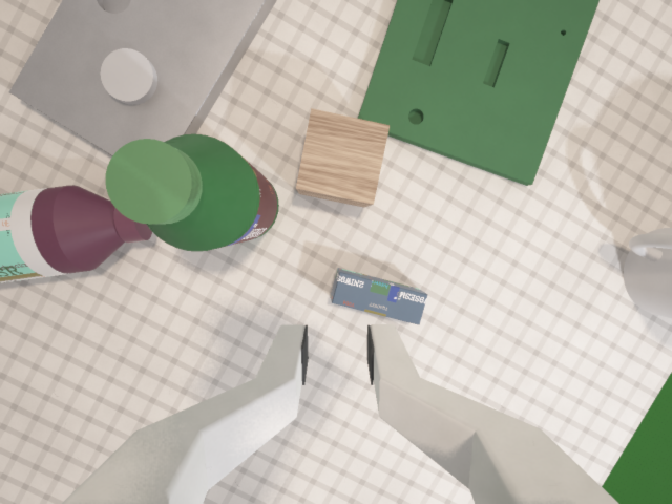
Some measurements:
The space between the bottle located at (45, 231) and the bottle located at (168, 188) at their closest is 0.04 m.
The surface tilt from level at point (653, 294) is 90 deg.
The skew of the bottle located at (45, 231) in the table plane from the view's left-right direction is 8 deg.
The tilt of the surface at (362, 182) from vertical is 90 deg.
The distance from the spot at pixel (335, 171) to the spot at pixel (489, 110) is 0.14 m.
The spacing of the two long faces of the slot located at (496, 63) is 0.01 m.
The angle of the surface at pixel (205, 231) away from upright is 24 deg.
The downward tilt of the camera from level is 85 deg.
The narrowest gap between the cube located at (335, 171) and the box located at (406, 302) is 0.05 m.
